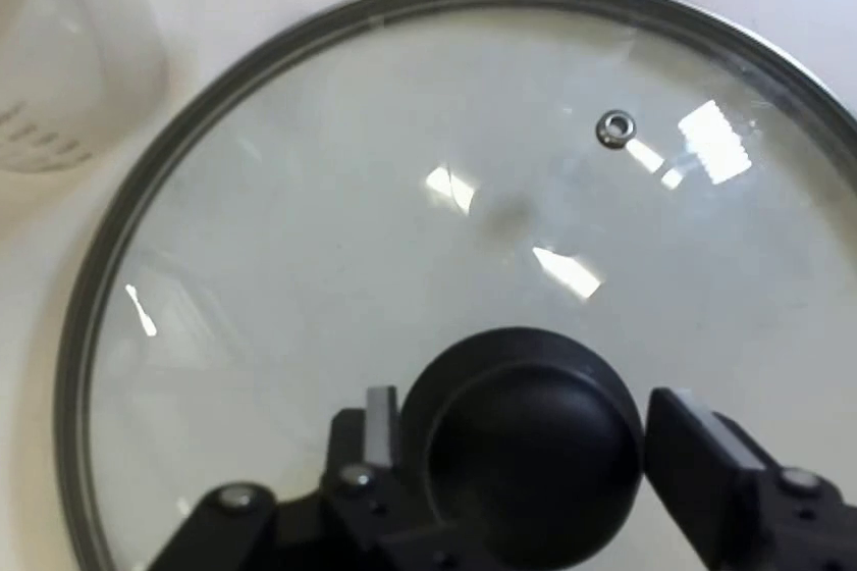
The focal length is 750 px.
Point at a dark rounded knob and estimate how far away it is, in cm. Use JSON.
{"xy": [518, 424], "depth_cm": 14.9}
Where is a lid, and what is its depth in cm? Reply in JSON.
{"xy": [540, 156], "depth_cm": 20.9}
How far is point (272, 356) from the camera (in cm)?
21.2
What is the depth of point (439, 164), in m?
0.209
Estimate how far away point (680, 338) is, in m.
0.210
